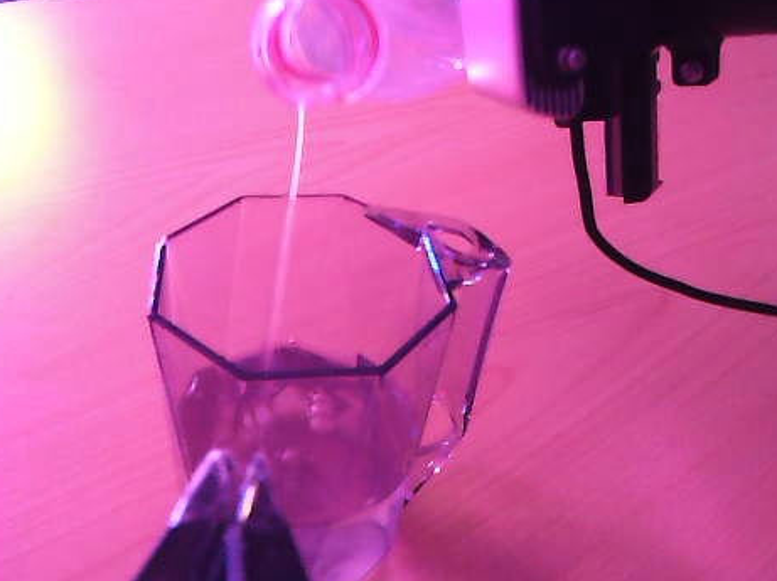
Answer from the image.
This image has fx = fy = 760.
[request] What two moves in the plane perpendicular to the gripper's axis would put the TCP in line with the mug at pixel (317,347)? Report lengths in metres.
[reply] 0.009m right and 0.094m down
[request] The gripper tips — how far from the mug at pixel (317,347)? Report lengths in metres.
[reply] 0.162m
